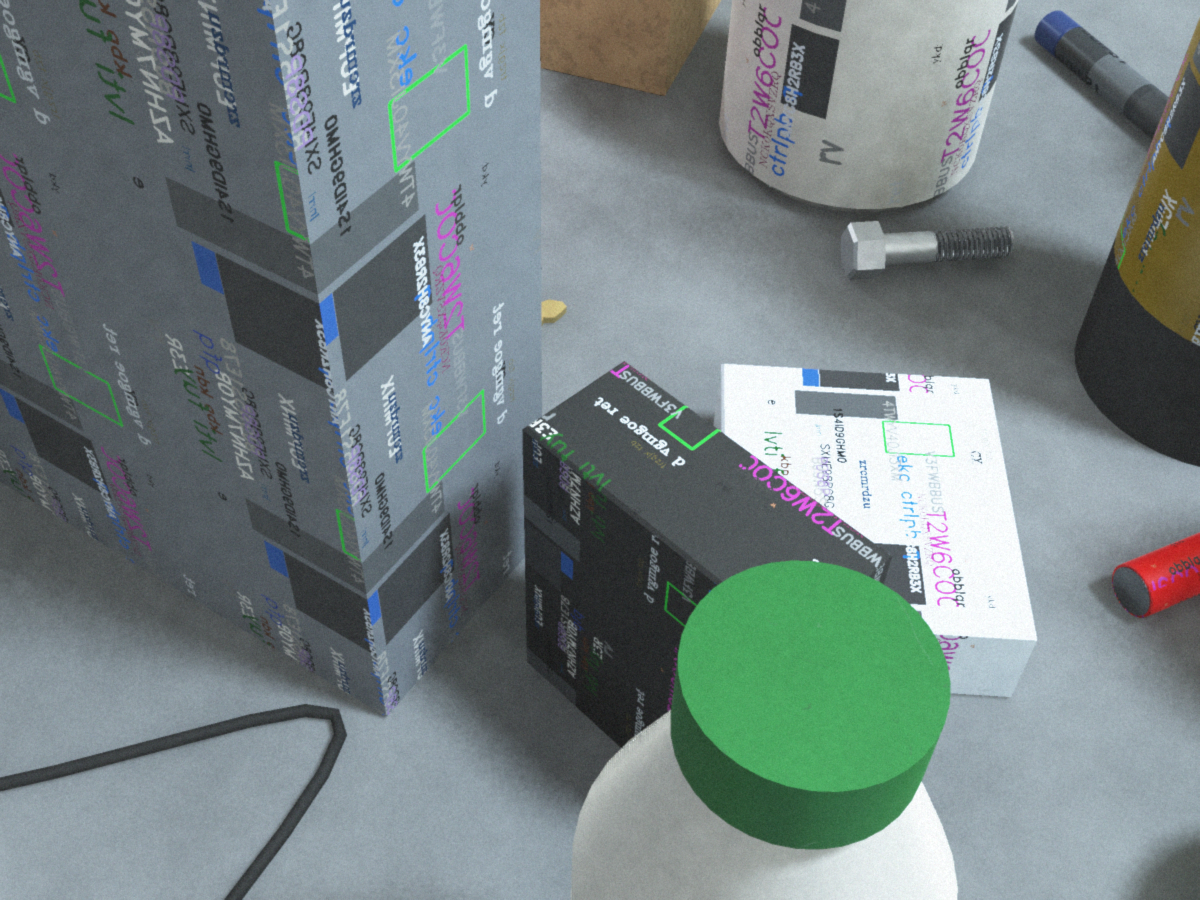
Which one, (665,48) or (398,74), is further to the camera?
(665,48)

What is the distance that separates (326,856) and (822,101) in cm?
26.4

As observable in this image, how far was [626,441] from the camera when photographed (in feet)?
0.903

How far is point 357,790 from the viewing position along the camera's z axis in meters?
0.316

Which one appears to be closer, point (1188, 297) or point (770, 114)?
point (1188, 297)

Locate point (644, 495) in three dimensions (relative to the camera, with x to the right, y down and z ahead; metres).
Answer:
(0.008, 0.009, 0.266)

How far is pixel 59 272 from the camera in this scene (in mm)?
277

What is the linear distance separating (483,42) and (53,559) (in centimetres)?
19.4

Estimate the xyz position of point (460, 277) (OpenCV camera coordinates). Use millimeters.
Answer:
(-27, -33, 269)

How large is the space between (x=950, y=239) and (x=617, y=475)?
20.9cm

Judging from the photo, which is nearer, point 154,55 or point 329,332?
point 154,55

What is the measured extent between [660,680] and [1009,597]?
9.1 cm

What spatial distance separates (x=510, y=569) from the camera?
356 millimetres

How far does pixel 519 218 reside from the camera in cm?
28.0

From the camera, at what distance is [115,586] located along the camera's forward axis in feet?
1.155

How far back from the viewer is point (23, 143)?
25.2cm

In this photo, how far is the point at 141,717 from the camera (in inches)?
12.88
